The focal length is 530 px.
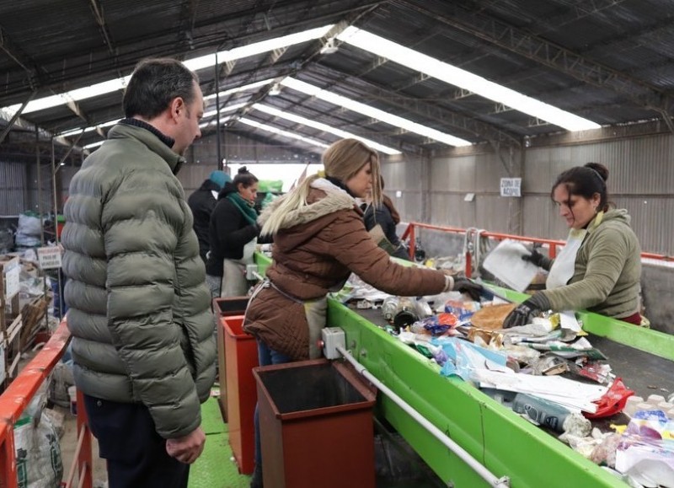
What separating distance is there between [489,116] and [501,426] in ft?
41.2

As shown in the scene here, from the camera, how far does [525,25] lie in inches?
318

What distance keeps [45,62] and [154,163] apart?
227 inches

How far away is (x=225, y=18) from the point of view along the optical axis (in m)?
7.22

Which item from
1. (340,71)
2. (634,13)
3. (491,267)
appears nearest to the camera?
(491,267)

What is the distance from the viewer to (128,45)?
651cm

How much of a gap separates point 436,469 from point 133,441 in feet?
2.86

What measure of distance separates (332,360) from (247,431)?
867 millimetres

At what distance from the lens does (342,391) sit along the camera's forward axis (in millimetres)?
2314

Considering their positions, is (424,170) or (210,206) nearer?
(210,206)

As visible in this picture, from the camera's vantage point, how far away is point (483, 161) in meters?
15.3

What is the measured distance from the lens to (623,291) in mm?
2295

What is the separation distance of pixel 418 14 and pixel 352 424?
7.78 m

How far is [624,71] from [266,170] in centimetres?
1628

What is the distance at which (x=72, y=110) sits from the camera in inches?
352

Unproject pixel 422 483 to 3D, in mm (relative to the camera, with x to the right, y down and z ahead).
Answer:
(365, 1022, 2279)

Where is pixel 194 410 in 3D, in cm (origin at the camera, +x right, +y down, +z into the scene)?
(-37, 44, 140)

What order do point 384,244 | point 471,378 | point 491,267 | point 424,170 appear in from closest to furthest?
point 471,378
point 491,267
point 384,244
point 424,170

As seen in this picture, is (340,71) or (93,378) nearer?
(93,378)

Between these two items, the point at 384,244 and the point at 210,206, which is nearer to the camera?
the point at 384,244

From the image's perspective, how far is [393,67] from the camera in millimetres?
11102

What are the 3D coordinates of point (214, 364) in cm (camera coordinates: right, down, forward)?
(-36, 35, 156)

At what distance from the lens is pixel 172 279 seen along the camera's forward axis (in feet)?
4.46
